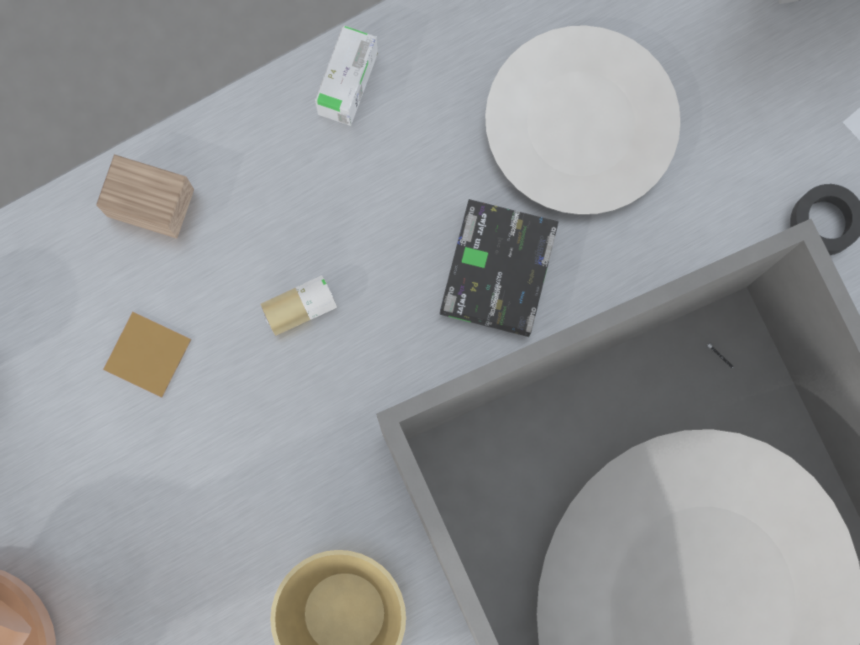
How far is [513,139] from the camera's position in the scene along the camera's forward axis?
1117 mm

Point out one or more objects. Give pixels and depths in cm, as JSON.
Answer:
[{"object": "box", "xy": [347, 76], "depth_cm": 109.5}]

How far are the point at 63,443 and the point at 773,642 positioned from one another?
51.6 centimetres

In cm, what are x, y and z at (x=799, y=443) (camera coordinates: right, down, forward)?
(26.8, 8.8, 109.2)

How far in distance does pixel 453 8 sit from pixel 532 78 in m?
0.083

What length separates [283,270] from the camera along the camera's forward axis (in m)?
1.112

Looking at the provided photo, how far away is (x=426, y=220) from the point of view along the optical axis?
3.669 ft

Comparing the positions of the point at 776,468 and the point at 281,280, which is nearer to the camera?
the point at 776,468

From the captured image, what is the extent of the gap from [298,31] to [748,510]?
131.1 centimetres

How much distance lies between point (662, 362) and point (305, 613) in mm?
316

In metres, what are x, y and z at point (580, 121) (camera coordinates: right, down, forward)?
(0.113, -0.151, 1.127)

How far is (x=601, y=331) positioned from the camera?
93.6 cm

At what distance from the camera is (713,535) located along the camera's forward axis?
1003 mm

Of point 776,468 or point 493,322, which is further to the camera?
point 493,322

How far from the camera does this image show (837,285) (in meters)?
0.940

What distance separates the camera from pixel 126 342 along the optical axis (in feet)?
3.605

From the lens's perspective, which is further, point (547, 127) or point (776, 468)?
point (547, 127)

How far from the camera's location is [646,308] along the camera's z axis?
93.7 cm
